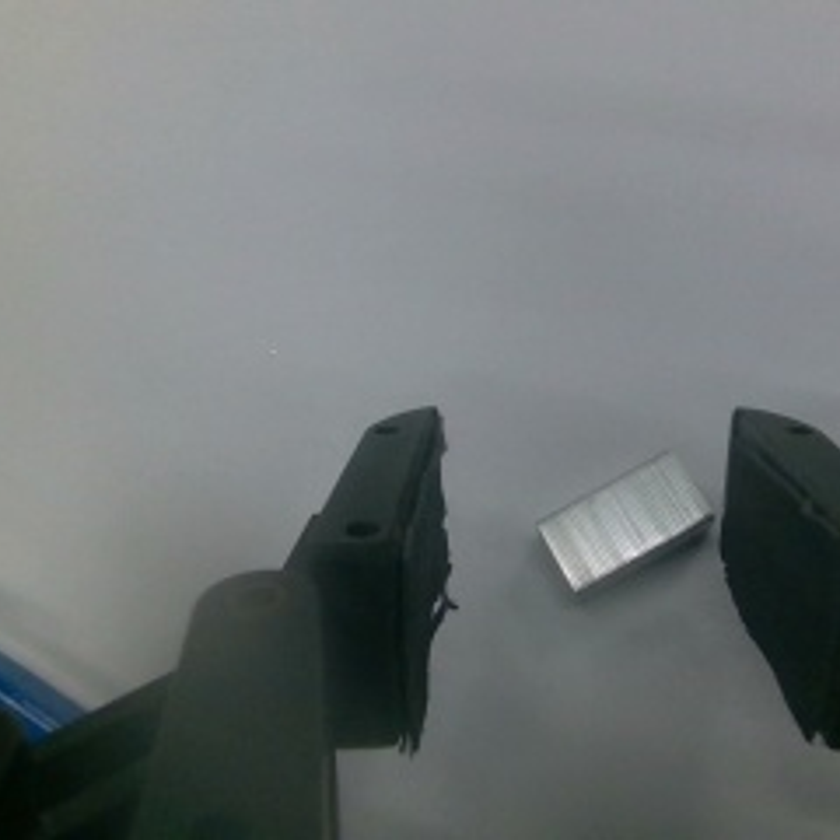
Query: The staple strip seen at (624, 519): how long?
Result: 0.9 inches.
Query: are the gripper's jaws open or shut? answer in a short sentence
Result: The jaws are open.
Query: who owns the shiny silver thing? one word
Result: unknown
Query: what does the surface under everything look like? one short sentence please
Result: It's a plain, pale grey or white surface.
